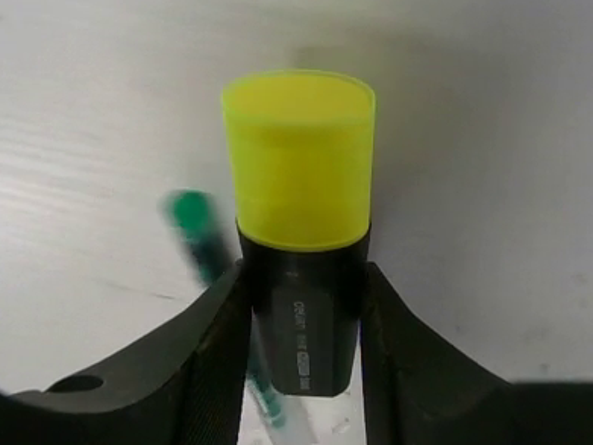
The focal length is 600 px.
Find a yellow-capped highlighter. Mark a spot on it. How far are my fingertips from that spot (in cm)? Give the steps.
Where the fingertips would meet: at (307, 274), depth ~ 14.9 cm
Yellow-capped highlighter: at (296, 123), depth ~ 9.5 cm
Forward = object depth - fingertip depth = 9.5 - 14.9 = -5.4 cm
Right of the fingertips ~ 0.1 cm
Down from the fingertips ~ -3.0 cm
Total distance = sqrt(forward**2 + right**2 + down**2) = sqrt((-5.4)**2 + 0.1**2 + (-3.0)**2) = 6.2 cm
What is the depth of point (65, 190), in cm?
16.3
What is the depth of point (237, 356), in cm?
11.6
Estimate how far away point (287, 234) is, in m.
0.11
